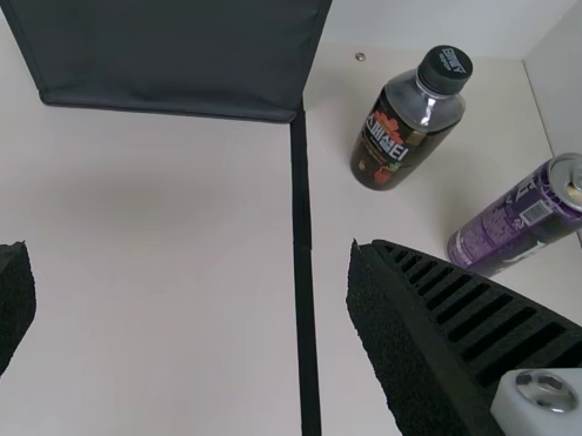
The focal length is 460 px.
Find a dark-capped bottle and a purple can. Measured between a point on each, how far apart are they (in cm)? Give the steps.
Dark-capped bottle: pixel (399, 138), depth ≈ 42.7 cm
Purple can: pixel (523, 222), depth ≈ 37.9 cm
Gap in the image plane ≈ 11.7 cm
Depth gap = 42.7 − 37.9 = 4.8 cm
Total distance = √(gap in the image plane² + depth gap²) = √(11.7² + 4.8²) = 12.6 cm
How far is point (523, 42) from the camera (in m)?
0.60
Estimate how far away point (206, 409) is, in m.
0.40
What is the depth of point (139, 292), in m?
0.44
